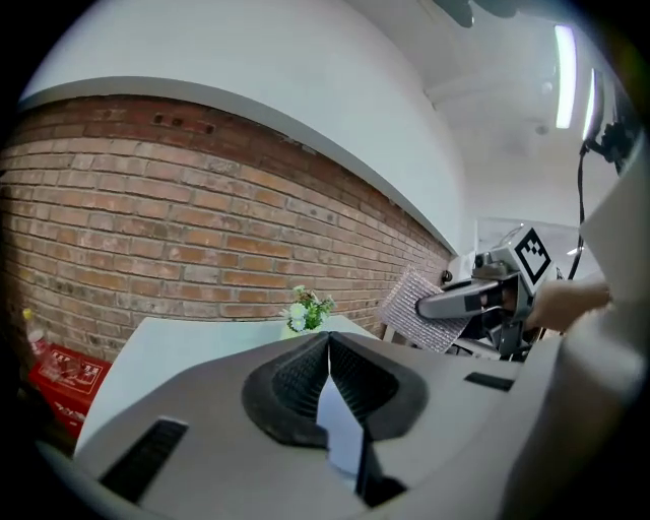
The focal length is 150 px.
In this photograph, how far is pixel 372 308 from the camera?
929 mm

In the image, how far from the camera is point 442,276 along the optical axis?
1936 millimetres

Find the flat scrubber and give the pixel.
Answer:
[410,304]

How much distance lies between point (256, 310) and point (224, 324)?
0.394ft

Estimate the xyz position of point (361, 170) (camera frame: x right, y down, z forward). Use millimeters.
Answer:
(148, -375, 584)

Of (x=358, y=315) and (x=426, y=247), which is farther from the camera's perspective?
(x=426, y=247)

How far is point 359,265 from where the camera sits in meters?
0.79

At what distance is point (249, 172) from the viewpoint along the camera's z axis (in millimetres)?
433

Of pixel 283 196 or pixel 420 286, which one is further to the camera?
pixel 283 196

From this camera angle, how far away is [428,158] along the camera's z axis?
88.2 cm

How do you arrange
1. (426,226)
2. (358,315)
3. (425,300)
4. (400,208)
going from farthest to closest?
(426,226) > (400,208) > (358,315) > (425,300)

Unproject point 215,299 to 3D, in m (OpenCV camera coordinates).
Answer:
(-0.359, 0.132, 0.429)

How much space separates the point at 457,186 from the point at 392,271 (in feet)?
5.58

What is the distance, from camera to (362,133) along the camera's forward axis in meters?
0.50

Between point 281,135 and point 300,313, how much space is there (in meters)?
0.60

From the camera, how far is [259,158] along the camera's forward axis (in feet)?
1.45

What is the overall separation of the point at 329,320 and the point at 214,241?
54.4 centimetres

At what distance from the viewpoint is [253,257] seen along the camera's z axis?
0.49 metres
